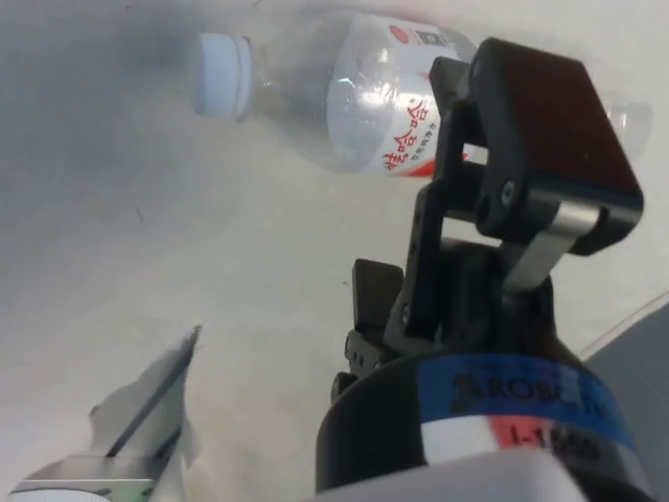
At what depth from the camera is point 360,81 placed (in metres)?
0.254

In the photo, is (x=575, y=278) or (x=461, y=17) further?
(x=575, y=278)

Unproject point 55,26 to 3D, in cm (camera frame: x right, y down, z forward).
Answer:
(-11.2, -9.4, 25.6)

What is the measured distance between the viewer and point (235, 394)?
1.623 feet

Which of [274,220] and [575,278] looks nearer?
[274,220]

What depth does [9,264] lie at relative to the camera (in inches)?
13.18

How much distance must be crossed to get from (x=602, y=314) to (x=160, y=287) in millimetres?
417

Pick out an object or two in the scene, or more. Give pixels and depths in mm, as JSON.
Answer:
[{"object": "bottle", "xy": [355, 98], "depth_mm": 255}]

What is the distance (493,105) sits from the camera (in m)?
0.152

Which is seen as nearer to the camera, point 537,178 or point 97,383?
point 537,178

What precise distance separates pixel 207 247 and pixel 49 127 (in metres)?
0.112

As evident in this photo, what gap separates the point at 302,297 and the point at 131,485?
0.751 feet

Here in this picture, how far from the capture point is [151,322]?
403mm

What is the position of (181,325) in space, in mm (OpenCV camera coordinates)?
(-101, 41, 414)

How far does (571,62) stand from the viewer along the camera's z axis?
164 mm

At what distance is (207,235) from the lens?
0.364m

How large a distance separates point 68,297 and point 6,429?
0.130m

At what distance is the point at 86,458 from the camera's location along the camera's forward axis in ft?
1.619
